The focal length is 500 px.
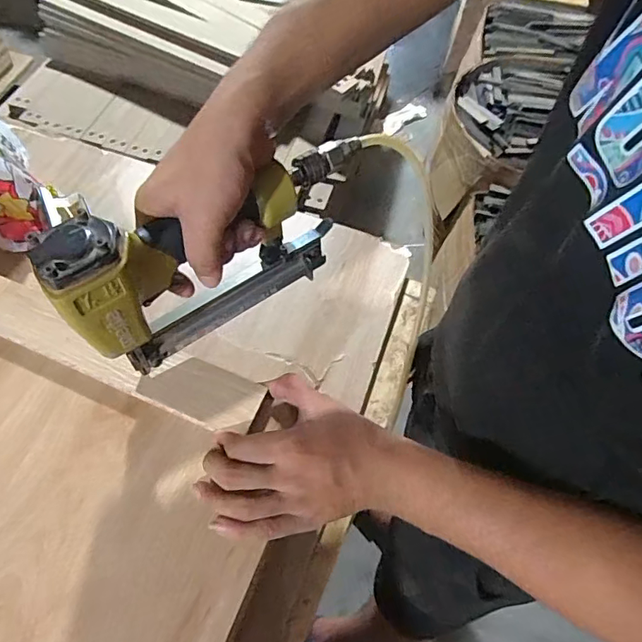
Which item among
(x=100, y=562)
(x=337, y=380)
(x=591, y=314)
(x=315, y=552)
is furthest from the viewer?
(x=337, y=380)

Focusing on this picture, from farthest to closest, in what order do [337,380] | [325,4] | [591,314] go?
[337,380] > [325,4] > [591,314]

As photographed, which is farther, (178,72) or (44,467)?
(178,72)

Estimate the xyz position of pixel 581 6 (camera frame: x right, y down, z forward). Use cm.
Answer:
(87.4, -107.8, 190.5)

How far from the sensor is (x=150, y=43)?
1.38m

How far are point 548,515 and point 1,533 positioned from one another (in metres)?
0.42

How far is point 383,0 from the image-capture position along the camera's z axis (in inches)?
13.81

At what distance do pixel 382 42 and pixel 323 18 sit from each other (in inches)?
2.35

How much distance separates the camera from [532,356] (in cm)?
36.8

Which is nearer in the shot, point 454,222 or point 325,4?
point 325,4

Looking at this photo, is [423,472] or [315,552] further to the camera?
[315,552]

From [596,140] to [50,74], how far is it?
1.70 meters

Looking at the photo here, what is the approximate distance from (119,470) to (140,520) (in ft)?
0.16

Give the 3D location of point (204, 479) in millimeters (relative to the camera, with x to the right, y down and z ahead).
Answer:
(-104, 139, 417)

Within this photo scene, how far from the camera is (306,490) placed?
0.40 m

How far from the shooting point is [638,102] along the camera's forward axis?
0.834ft

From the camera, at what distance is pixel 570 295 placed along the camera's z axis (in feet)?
1.04

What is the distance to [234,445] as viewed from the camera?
15.73 inches

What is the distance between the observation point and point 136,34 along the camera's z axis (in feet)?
4.54

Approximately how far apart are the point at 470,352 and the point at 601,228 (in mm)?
154

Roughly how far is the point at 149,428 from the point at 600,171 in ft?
1.27

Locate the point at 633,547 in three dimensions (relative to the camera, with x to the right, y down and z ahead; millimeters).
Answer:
(181, 136, 319)

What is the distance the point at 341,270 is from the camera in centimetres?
71.9
